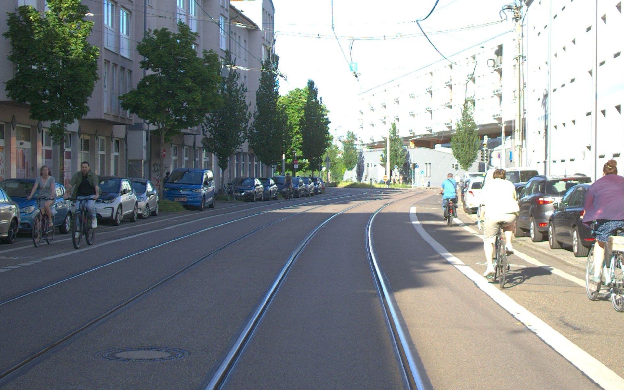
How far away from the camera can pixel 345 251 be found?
22.2 meters

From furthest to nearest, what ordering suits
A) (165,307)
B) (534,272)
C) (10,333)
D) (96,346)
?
(534,272), (165,307), (10,333), (96,346)

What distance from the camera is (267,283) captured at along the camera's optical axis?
15.5 meters

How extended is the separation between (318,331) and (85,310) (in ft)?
10.0

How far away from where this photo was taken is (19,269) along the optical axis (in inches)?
700

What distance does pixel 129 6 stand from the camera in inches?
1934

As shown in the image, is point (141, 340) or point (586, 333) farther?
point (586, 333)

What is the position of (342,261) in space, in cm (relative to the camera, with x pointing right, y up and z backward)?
(57, -123, -1967)

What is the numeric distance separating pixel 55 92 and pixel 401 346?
26.1 meters

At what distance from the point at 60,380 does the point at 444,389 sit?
2848 mm

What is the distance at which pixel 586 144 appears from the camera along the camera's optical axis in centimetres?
4199

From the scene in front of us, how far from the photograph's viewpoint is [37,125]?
40.4 metres

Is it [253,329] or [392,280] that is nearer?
[253,329]

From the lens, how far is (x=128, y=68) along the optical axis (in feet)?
161

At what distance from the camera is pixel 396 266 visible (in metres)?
18.7

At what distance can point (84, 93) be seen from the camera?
3361 centimetres

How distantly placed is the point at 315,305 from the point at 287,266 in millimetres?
5414

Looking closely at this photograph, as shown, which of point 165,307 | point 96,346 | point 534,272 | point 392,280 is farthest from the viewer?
point 534,272

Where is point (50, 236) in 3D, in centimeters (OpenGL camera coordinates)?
(-581, -102, -2491)

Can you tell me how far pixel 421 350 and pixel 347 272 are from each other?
7.76 meters

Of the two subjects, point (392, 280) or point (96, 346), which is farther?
point (392, 280)

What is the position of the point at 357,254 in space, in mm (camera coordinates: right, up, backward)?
(895, -1195, -20926)

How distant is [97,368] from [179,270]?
345 inches
